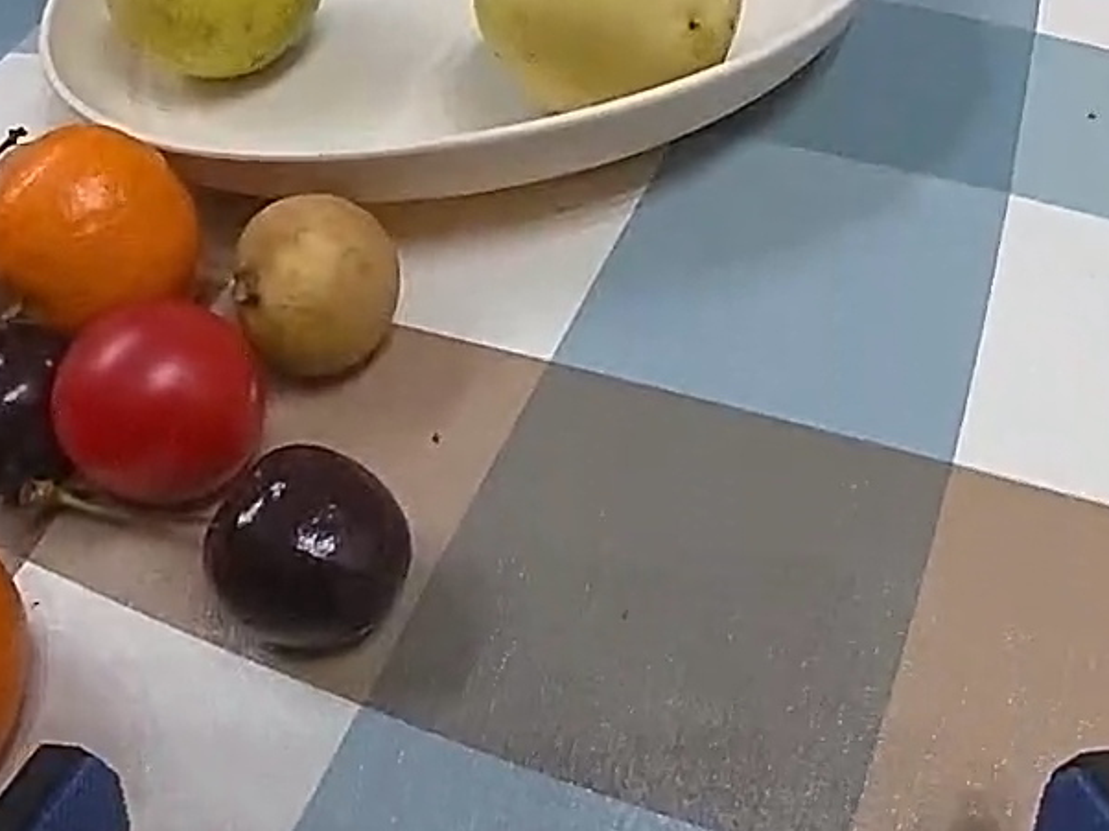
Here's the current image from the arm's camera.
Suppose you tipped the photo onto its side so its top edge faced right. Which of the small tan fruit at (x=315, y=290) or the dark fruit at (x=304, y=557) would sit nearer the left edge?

the dark fruit

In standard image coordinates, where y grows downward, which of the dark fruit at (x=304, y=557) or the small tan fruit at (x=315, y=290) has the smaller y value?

the small tan fruit

